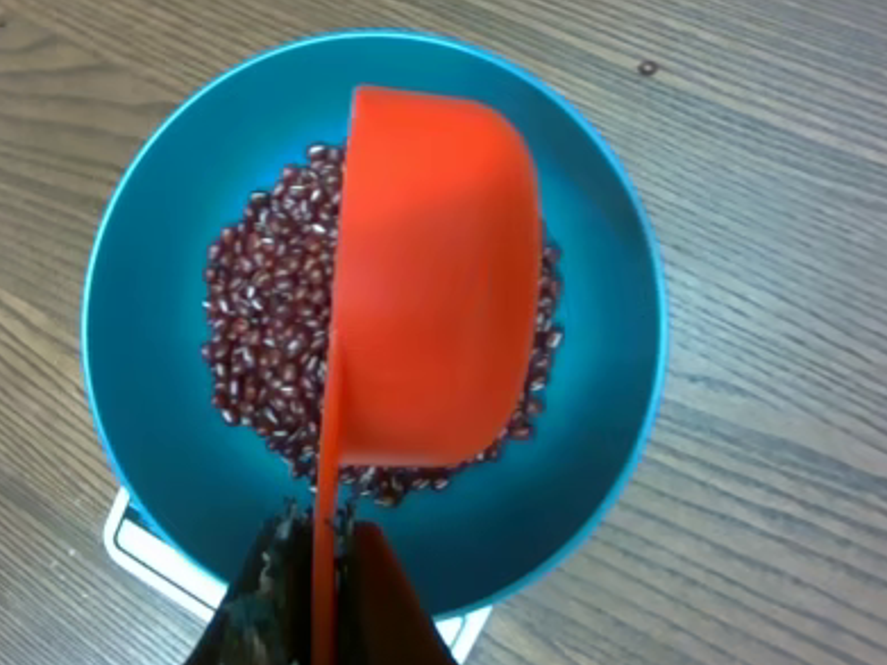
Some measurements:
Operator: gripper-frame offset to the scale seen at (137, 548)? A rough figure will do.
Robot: The gripper should go 9 centimeters left, 15 centimeters down and 16 centimeters forward.
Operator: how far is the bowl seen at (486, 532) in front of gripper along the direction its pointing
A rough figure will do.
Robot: 10 centimeters in the pointing direction.
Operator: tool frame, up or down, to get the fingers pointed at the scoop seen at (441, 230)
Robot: The gripper should go up.
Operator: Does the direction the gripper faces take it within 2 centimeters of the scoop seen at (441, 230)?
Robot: No
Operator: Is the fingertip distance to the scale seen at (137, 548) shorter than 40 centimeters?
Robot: Yes
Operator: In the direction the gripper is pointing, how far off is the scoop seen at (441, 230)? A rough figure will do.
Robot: Estimated 2 centimeters.
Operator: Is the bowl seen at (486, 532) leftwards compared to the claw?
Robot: No
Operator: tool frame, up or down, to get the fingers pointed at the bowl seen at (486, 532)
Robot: To aim directly at the bowl seen at (486, 532), the end effector must shift, in its own frame, down.
